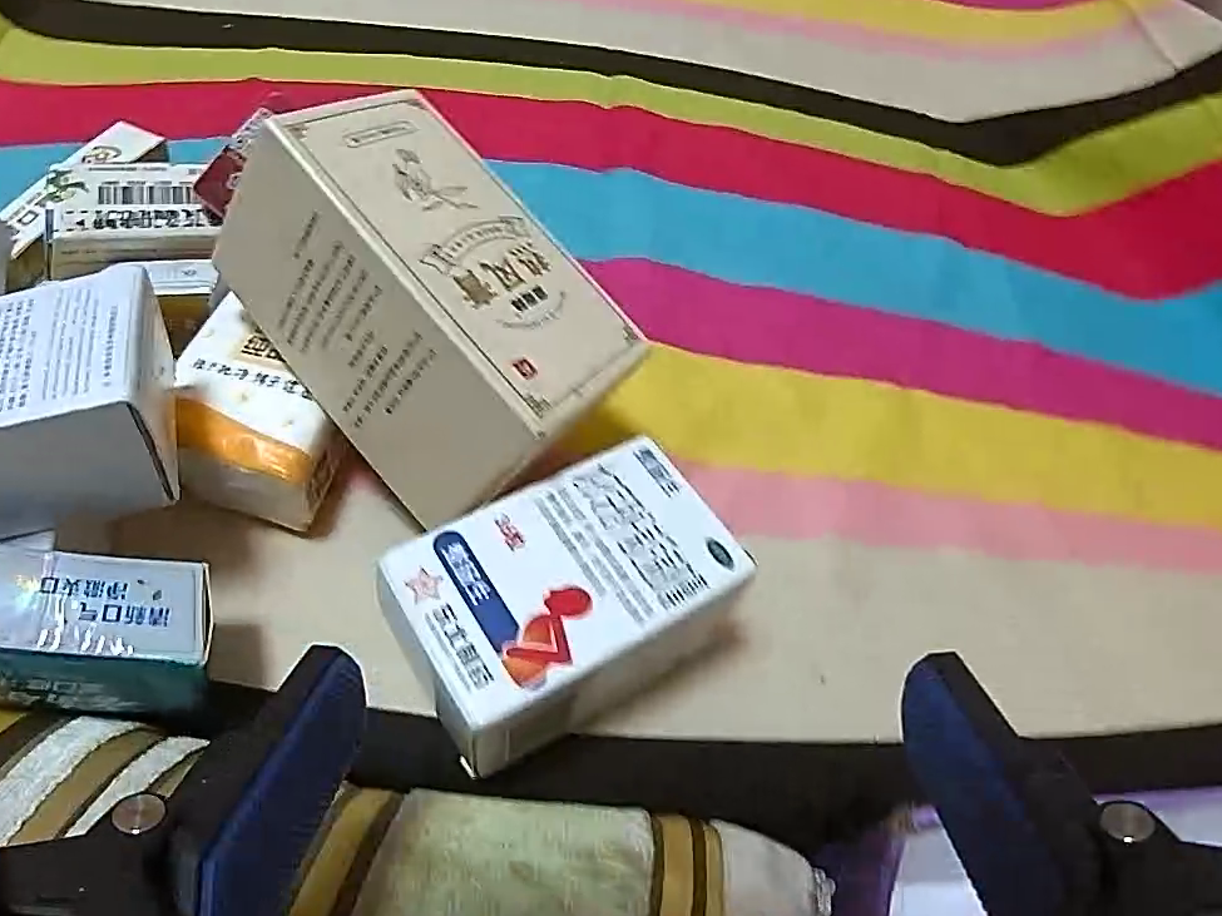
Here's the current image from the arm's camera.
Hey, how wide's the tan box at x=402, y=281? 6.8 centimeters.
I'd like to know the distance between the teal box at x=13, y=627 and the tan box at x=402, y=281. 10.8 centimeters.
